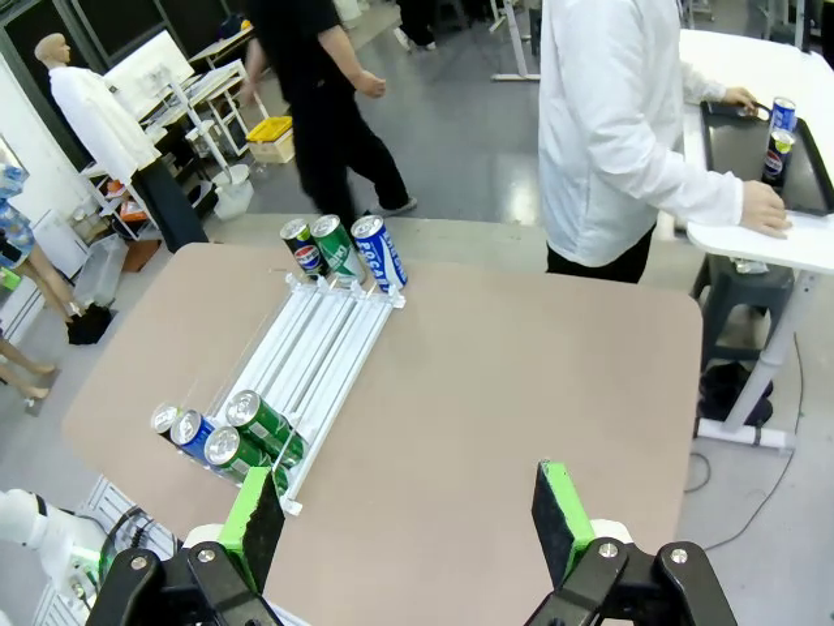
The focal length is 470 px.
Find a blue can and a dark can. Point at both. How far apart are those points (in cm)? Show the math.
Blue can: at (192, 429), depth ≈ 54.5 cm
Dark can: at (296, 235), depth ≈ 78.5 cm
Offset across the image ≈ 29.7 cm
Depth offset = 78.5 - 54.5 = 24.0 cm
Total distance = √(offset across the image² + depth offset²) = √(29.7² + 24.0²) = 38.2 cm
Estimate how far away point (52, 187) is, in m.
3.099
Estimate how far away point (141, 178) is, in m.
2.177
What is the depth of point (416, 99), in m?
3.292
